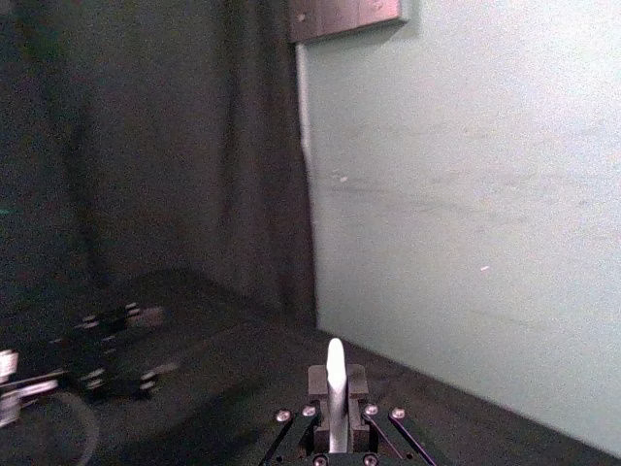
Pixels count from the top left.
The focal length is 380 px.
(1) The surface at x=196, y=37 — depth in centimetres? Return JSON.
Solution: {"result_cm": 76}
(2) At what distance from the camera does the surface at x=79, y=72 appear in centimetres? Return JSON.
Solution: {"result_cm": 68}
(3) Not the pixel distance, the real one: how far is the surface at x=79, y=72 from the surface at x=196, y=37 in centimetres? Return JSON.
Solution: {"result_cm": 23}
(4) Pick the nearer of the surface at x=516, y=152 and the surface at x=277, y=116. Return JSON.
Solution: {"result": "surface at x=516, y=152"}
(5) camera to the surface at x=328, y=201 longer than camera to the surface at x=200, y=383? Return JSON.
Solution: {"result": true}
